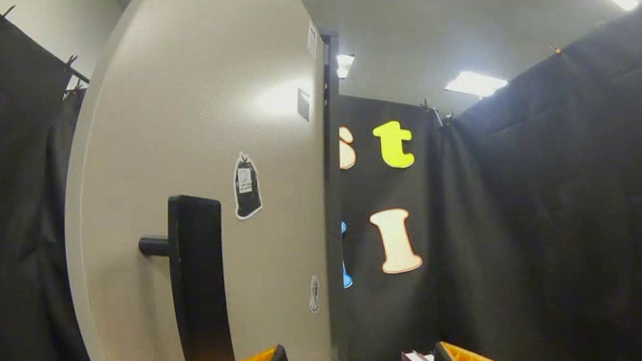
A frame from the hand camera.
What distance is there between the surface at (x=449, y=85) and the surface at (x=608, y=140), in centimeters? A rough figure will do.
Straight-line distance, the surface at (x=449, y=85) to the surface at (x=608, y=140): 288 cm.

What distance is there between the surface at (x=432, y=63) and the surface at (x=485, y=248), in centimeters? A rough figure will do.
Straight-line distance, the surface at (x=432, y=63) to the surface at (x=485, y=248): 251 cm.

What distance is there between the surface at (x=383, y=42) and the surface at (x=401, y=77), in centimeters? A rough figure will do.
Straight-line distance, the surface at (x=383, y=42) to the surface at (x=401, y=77): 60 cm.

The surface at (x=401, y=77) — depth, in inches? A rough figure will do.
Measured from the camera, the surface at (x=401, y=77) is 123 in away.

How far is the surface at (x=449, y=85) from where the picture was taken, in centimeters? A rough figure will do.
Seen from the camera, the surface at (x=449, y=85) lies at a depth of 314 cm.

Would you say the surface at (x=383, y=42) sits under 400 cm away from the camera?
Yes

